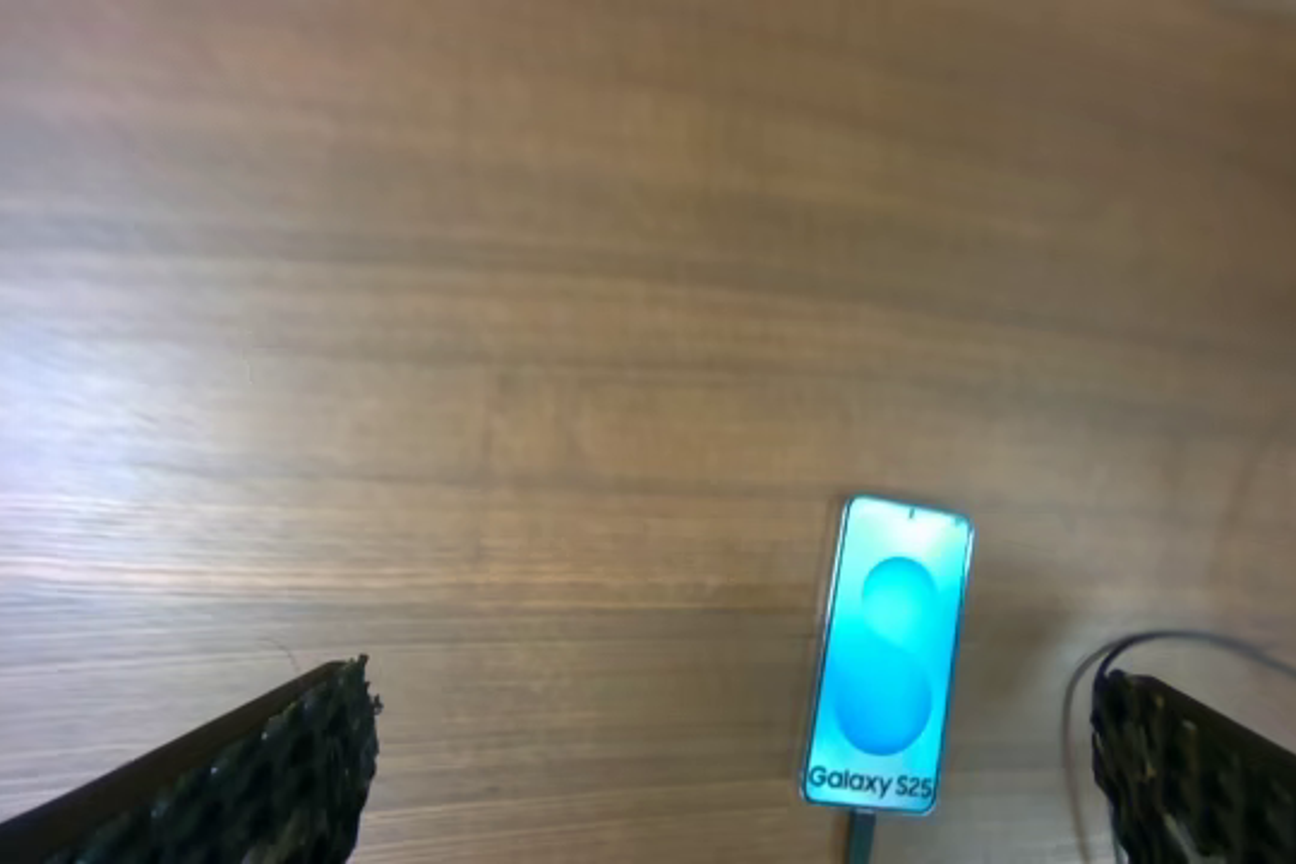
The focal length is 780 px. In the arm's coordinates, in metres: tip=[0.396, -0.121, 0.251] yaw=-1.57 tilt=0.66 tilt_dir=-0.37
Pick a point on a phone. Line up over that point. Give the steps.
Phone: at (906, 541)
Going straight down, the gripper lands at: (583, 591)
Gap right in the picture ≈ 0.156 m
Gap up in the picture ≈ 0.025 m
Picture right, in the arm's axes = (cos(yaw), sin(yaw)) = (cos(-1.57), sin(-1.57)) = (0.001, -1.000)
Picture up, in the arm's axes = (-sin(yaw), cos(yaw)) = (1.000, 0.001)
Move = gap right * picture right + gap up * picture up = 0.156 * (0.001, -1.000) + 0.025 * (1.000, 0.001) = (0.025, -0.156) m
Goal = tip + move = (0.396, -0.121) + (0.025, -0.156) = (0.421, -0.277) m
Distance to move = sqrt(0.025^2 + (-0.156)^2) = 0.158 m
Lined up before the move (within 0.02 m)? 0.158 >= 0.02, so no
